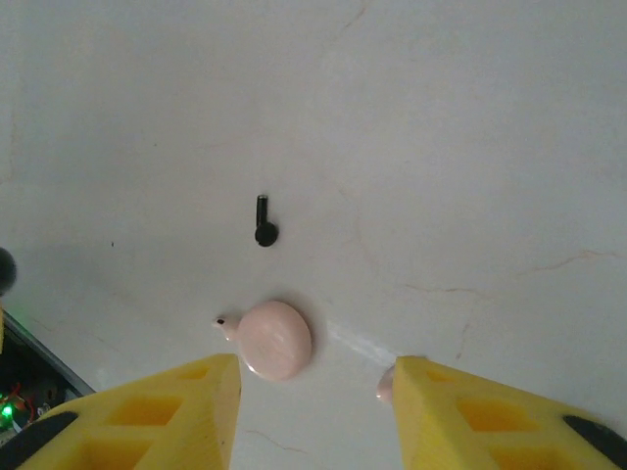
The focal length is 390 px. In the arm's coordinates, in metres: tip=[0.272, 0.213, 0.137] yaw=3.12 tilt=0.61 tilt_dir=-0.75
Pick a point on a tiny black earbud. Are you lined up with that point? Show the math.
Tiny black earbud: pixel (266, 234)
Spot straight below the gripper: (424, 285)
Error right in the picture ≈ -0.096 m
Error up in the picture ≈ 0.024 m
Picture right, in the arm's axes = (cos(yaw), sin(yaw)) = (cos(3.12), sin(3.12)) = (-1.000, 0.022)
Picture up, in the arm's axes = (-sin(yaw), cos(yaw)) = (-0.022, -1.000)
Move = error right · picture right + error up · picture up = -0.096 · (-1.000, 0.022) + 0.024 · (-0.022, -1.000) = (0.095, -0.026) m
New position = tip + move = (0.272, 0.213) + (0.095, -0.026) = (0.367, 0.187) m
Length of the move = √(0.095² + (-0.026)²) = 0.098 m
Lined up (within 0.02 m)? 0.098 ≥ 0.02, so no
